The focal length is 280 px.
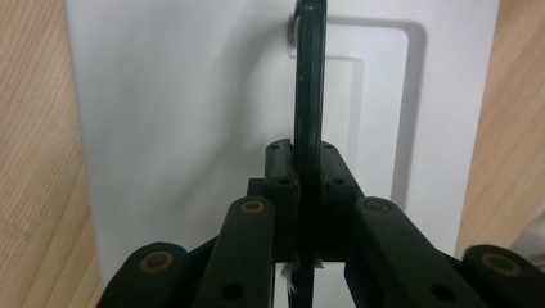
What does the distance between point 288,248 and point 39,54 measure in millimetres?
140

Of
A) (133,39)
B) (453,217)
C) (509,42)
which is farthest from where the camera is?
(453,217)

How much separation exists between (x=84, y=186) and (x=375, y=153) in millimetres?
156

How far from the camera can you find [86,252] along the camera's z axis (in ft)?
0.49

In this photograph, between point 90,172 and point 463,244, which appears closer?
point 90,172

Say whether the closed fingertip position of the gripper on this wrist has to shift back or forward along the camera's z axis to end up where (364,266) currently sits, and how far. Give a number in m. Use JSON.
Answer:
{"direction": "back", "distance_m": 0.047}

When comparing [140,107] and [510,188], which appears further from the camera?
[510,188]

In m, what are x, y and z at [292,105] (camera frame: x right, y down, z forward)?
(0.010, -0.025, 0.144)

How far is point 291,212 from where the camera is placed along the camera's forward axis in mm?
78

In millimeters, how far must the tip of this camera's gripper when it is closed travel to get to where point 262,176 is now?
39

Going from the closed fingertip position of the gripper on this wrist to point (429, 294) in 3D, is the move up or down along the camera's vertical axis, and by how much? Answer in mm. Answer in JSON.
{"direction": "down", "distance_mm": 16}

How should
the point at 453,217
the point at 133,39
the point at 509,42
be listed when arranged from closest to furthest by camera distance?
1. the point at 133,39
2. the point at 509,42
3. the point at 453,217

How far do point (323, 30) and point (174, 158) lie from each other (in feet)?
0.33

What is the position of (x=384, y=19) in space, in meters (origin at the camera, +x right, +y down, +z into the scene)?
(0.057, -0.068, 0.140)

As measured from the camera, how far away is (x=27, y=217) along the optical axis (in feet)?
0.47

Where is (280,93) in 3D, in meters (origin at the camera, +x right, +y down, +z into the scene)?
(0.004, -0.031, 0.142)

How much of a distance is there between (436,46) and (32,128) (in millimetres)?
206

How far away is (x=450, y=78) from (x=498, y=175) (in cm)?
6.9

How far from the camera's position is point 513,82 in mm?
155

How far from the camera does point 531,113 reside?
16.1 centimetres

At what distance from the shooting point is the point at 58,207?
142 millimetres

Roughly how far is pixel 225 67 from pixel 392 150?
0.10 m

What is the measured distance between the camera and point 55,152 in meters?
0.14

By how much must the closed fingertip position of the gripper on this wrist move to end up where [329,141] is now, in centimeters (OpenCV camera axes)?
(2.1, -1.4, 3.7)

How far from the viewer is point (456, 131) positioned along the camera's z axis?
158 millimetres

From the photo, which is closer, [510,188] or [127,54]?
[127,54]

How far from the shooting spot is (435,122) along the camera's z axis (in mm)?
155
